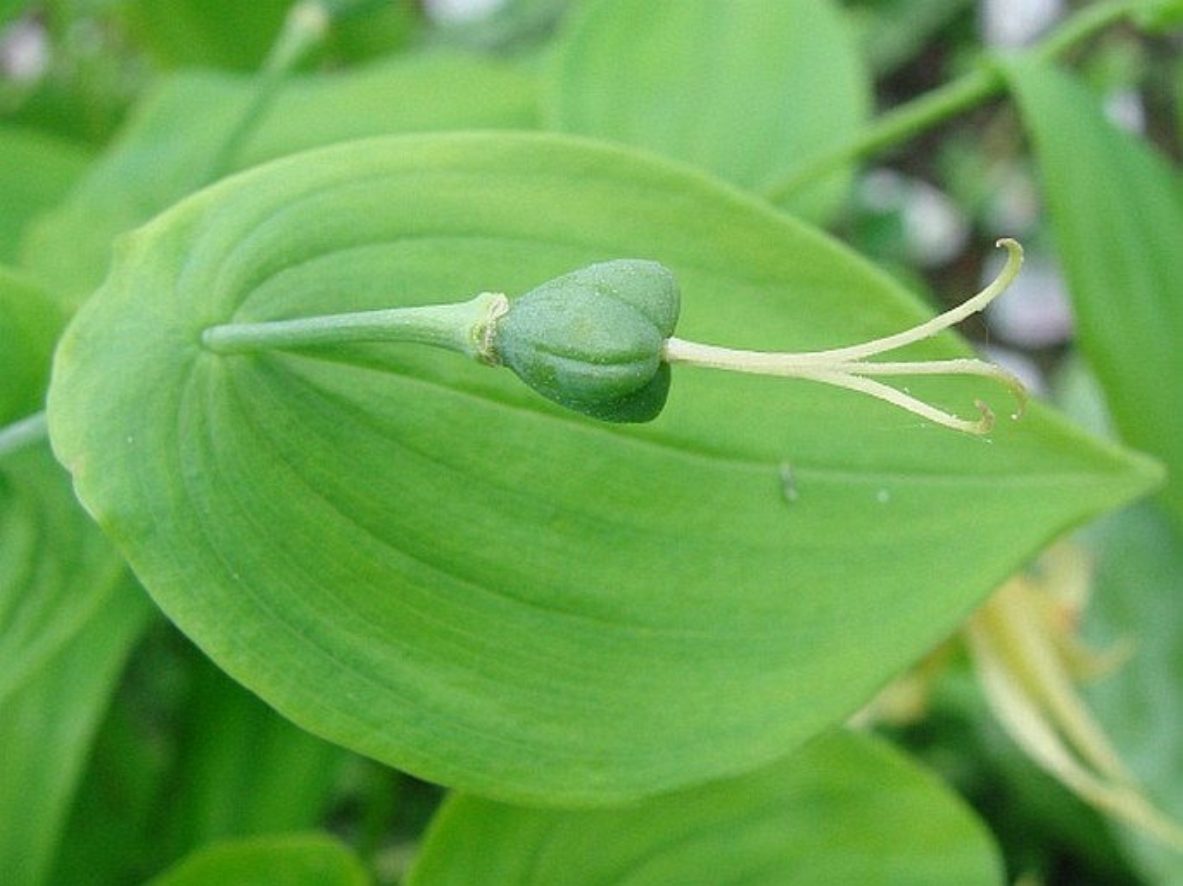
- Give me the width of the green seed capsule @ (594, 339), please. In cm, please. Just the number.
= 1.1
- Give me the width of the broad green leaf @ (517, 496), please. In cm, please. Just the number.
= 4.9
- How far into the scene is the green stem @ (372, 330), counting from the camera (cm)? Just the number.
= 14.6
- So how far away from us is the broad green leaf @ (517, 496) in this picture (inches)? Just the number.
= 6.5
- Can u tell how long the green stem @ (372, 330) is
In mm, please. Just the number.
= 20
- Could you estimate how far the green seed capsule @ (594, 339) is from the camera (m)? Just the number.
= 0.137
